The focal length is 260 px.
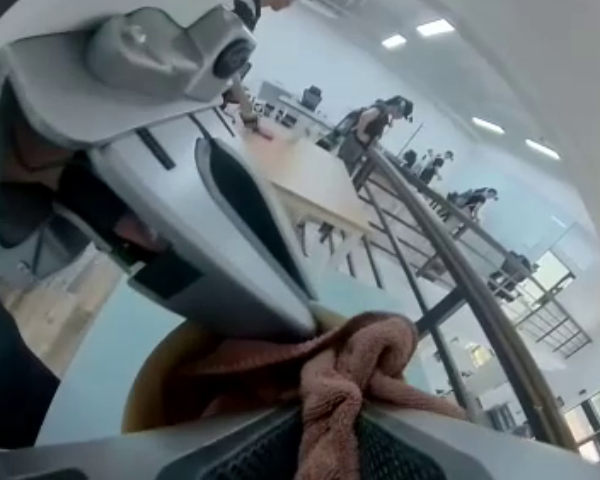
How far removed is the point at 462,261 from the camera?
799mm

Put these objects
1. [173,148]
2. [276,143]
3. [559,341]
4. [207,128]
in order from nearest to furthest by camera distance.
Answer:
[173,148]
[207,128]
[276,143]
[559,341]

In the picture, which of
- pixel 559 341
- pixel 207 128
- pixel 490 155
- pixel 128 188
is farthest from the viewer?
pixel 490 155

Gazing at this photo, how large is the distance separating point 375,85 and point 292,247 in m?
6.571

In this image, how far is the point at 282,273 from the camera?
0.388 feet

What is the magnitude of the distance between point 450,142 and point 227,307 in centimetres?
675.8

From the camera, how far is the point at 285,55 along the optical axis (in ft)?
17.094

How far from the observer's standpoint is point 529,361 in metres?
0.450

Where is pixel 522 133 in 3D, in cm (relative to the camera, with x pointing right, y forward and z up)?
(443.3, 403.5, 235.3)

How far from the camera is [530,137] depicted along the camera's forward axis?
3.868 m

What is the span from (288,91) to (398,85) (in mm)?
2479

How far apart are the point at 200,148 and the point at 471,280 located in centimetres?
87.6

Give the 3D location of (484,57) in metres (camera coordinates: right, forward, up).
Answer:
(1.382, 1.526, 1.498)

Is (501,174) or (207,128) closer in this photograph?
(207,128)

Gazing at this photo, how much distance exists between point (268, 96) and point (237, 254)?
257.83 inches

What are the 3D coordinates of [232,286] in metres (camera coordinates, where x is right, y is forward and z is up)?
(-0.026, 0.096, -0.018)

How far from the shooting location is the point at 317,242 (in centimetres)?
228.2

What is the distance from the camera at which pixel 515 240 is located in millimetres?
4366

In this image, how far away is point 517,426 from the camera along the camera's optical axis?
366.5 centimetres

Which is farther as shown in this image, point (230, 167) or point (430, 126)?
point (430, 126)

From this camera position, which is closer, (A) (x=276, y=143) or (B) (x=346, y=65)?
(A) (x=276, y=143)

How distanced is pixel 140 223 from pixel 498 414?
24.278ft

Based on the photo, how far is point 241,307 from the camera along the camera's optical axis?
10.2 centimetres
